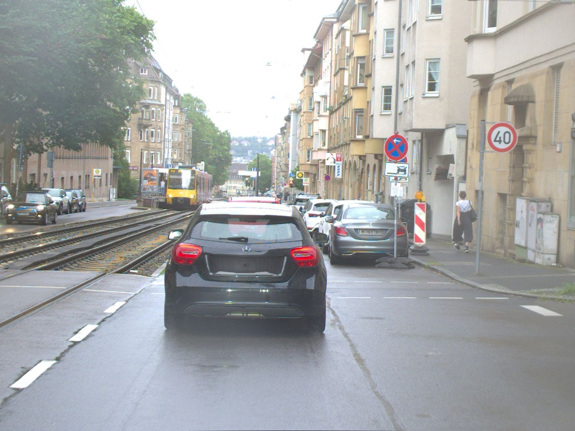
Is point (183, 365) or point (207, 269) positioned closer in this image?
point (183, 365)

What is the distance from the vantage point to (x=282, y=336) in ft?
42.3

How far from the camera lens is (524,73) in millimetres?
31711

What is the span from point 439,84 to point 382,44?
21924mm

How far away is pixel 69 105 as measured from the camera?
2523 inches

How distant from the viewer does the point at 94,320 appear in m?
14.3

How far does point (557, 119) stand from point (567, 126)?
279 millimetres

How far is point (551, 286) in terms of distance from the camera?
19856 millimetres

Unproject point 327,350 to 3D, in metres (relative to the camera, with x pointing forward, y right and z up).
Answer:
(12.22, 0.40, -1.33)

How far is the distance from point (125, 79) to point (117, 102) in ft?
6.33

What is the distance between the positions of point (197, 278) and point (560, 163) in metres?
16.0

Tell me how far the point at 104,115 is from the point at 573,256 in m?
41.6

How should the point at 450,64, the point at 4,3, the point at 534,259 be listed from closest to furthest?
the point at 534,259, the point at 450,64, the point at 4,3

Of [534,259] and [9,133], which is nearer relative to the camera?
[534,259]

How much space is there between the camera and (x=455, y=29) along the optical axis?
42895mm

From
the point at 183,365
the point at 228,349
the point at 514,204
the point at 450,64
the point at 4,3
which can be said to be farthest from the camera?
the point at 4,3

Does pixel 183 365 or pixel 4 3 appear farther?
pixel 4 3

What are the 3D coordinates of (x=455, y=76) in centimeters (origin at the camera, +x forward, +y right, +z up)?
(4292, 586, 481)

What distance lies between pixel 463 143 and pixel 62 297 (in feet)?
87.0

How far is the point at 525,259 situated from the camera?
28.2 meters

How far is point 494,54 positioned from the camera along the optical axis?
3449cm

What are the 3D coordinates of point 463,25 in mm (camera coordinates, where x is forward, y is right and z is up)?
(42763, 6120, 6574)

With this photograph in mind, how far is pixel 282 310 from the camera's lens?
1264 centimetres
